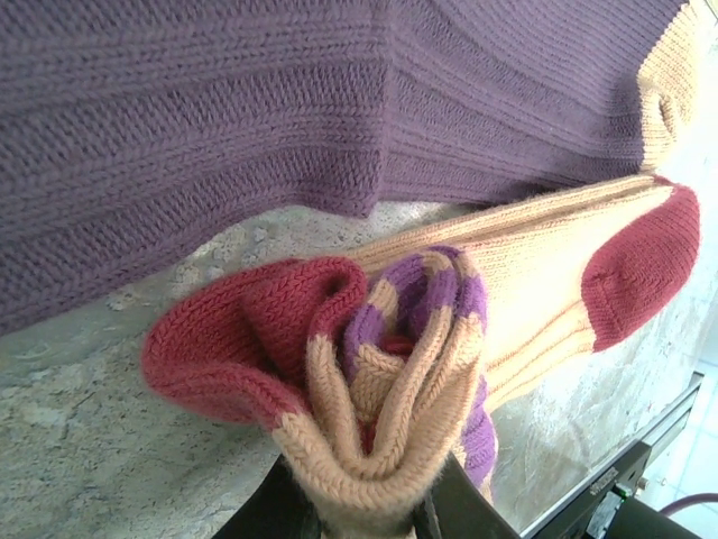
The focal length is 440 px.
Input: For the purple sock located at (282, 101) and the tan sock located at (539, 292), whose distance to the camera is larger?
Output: tan sock
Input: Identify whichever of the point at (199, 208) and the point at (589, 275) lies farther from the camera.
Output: point at (589, 275)
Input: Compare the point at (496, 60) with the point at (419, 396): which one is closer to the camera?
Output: point at (419, 396)
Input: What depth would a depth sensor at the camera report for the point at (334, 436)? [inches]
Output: 2.7
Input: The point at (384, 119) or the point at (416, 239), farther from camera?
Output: point at (416, 239)
